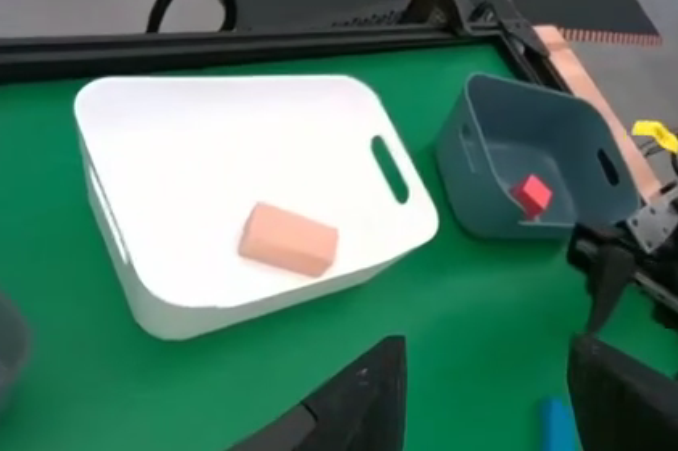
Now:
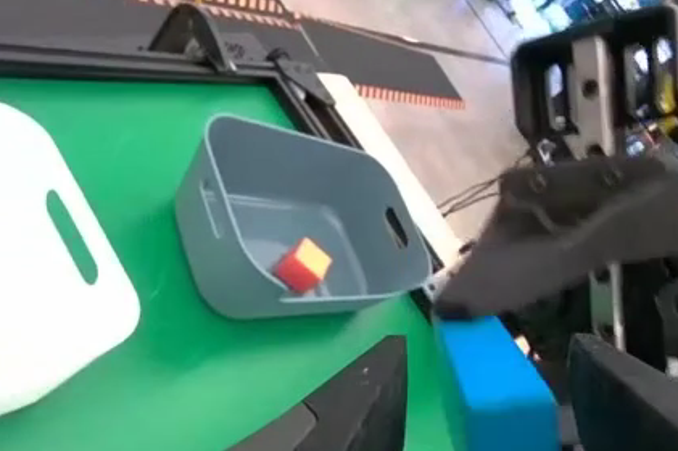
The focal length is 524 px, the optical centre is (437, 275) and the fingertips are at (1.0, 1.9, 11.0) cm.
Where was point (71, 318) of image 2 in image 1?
[384, 226]
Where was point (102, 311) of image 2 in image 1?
[407, 222]
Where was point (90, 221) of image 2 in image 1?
[405, 158]
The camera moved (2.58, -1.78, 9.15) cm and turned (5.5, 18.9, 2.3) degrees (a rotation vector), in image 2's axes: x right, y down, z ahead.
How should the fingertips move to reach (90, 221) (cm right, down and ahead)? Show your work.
Same point in image 1: (405, 158)
Lens distortion: small
With the camera's turn undone = (405, 158) rotated by (-5.5, -18.9, -2.3) degrees = (219, 208)
Disparity in x = 219 − 90 = 129 px
Pixels from centre = 219 − 437 = -218 px
Depth = (focal length × move right − pixels from centre × move ahead) ÷ disparity = (524 × 2.58 − (-218) × 9.15) ÷ 129 = (1351.92 − (-1994.7)) ÷ 129 = 3346.62 ÷ 129 = 25.9 cm
Right of the camera ≈ -17.3 cm
Down from the camera ≈ -2.7 cm
Offset = (right, down, depth) − fingertips = (-17.3, -2.7, 25.9) − (1.0, 1.9, 11.0) = (-18.3, -4.6, 14.9) cm
If I closed now, would that point be between the fingertips? no
